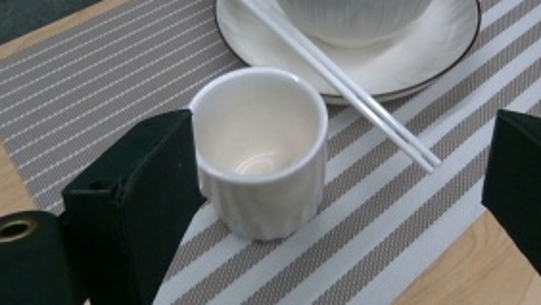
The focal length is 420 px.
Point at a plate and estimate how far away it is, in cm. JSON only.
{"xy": [396, 66], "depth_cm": 28.8}
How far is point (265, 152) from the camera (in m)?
0.249
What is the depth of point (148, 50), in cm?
30.4
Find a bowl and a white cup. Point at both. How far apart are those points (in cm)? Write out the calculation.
Bowl: pixel (353, 18), depth ≈ 23.6 cm
White cup: pixel (258, 108), depth ≈ 21.9 cm
Gap across the image ≈ 7.4 cm
Depth gap = 23.6 - 21.9 = 1.7 cm
Distance = √(gap across the image² + depth gap²) = √(7.4² + 1.7²) = 7.6 cm
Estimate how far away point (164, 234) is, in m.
0.085
